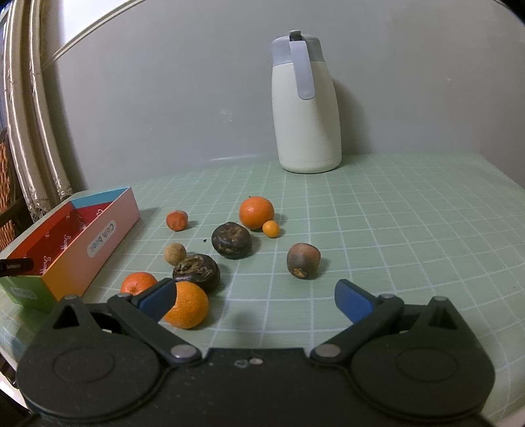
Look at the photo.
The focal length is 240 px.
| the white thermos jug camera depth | 38.6 centimeters |
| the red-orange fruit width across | 3.3 centimeters |
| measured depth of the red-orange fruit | 32.8 centimeters |
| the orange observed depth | 17.4 centimeters |
